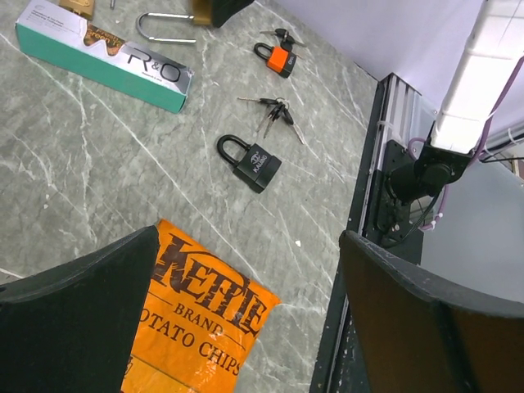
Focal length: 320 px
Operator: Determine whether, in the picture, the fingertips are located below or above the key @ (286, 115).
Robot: below
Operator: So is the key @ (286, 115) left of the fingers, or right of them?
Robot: right
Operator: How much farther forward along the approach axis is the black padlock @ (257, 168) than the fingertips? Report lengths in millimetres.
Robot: 222 mm
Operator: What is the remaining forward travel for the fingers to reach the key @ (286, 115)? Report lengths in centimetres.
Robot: 34.0 cm
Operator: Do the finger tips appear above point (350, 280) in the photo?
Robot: yes
